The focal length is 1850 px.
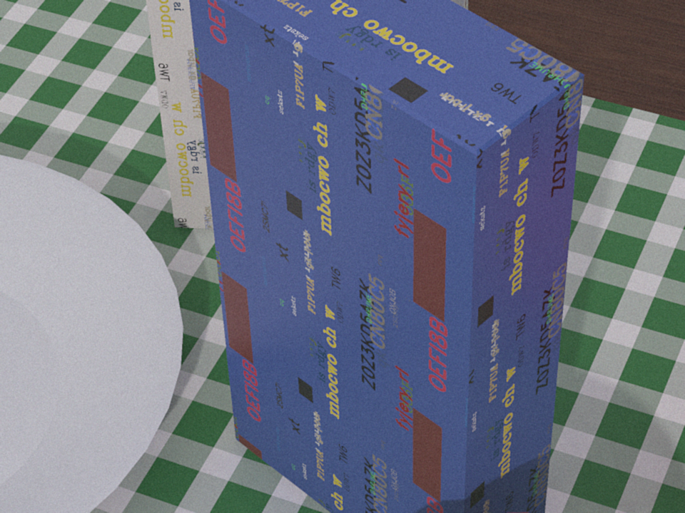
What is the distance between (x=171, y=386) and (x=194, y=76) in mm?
101

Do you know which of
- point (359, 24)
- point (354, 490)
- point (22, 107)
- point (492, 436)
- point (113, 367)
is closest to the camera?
point (359, 24)

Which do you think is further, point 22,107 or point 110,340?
point 22,107

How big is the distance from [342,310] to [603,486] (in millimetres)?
123

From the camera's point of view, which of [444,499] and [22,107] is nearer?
[444,499]

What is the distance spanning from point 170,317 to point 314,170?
140 millimetres

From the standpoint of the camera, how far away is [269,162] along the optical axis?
462mm

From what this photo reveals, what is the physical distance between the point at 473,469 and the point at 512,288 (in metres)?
0.06

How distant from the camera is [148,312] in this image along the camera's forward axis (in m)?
0.58

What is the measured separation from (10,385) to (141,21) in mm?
189

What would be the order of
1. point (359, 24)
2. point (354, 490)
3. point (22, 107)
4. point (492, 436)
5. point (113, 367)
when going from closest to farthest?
point (359, 24), point (492, 436), point (354, 490), point (113, 367), point (22, 107)

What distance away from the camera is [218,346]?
0.60m

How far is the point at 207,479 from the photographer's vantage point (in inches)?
22.01

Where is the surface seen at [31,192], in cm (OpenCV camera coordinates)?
(-10.4, -2.2, 62.0)

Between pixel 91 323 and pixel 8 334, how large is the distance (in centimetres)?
2.8

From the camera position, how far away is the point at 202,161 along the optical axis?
61.0cm

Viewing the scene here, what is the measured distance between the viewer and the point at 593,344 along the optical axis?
0.59m

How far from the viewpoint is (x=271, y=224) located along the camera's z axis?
0.48 metres

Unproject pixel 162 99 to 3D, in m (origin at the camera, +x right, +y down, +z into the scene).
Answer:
(-0.058, -0.050, 0.592)

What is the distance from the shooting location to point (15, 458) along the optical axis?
561 millimetres

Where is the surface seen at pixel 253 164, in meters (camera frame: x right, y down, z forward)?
(-0.022, -0.023, 0.468)

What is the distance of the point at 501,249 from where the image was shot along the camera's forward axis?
428 mm
